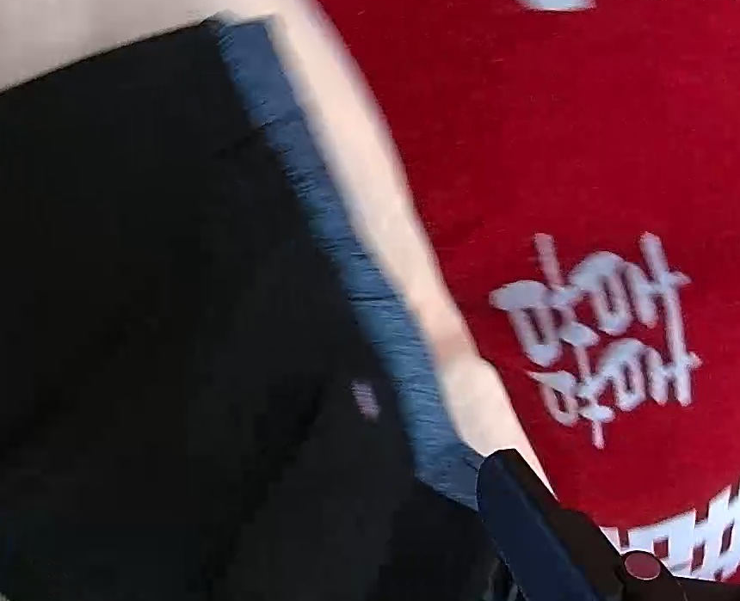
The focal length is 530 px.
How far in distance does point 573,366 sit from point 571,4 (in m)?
0.239

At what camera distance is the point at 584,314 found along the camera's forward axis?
337 millimetres

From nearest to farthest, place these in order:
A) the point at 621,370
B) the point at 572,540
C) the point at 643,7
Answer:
the point at 572,540 < the point at 643,7 < the point at 621,370

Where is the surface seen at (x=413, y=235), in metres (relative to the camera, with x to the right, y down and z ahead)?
(0.026, -0.038, 0.312)

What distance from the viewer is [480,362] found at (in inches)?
14.45

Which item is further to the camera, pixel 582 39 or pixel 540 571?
pixel 582 39

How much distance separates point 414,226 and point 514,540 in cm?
23.6

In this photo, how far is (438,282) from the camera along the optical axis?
332mm

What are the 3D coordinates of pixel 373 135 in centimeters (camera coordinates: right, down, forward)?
(0.4, -9.1, 28.3)

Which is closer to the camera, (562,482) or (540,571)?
(540,571)

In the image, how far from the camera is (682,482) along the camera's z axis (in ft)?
1.414

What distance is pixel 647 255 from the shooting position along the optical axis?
1.027 feet

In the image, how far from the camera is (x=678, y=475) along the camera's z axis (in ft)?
1.394

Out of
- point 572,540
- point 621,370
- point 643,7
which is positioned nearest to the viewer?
point 572,540

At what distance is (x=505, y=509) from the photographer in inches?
3.86

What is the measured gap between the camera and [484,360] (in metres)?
0.370

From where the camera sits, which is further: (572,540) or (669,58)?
(669,58)

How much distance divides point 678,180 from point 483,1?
162 millimetres

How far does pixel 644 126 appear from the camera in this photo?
0.872ft

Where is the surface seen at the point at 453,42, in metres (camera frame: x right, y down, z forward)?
(0.048, -0.130, 0.246)

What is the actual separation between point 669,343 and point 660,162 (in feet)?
0.457

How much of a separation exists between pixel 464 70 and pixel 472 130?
34 millimetres

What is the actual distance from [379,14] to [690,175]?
0.690ft
